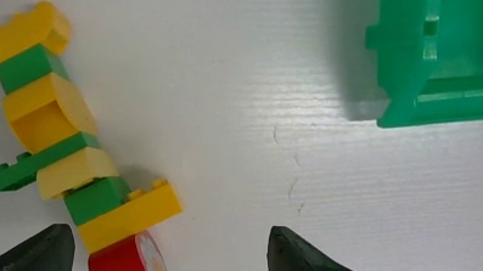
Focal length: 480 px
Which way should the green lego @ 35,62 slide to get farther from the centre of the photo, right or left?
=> left
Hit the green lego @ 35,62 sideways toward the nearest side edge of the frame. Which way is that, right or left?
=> left
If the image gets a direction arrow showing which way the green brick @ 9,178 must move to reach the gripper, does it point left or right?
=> right
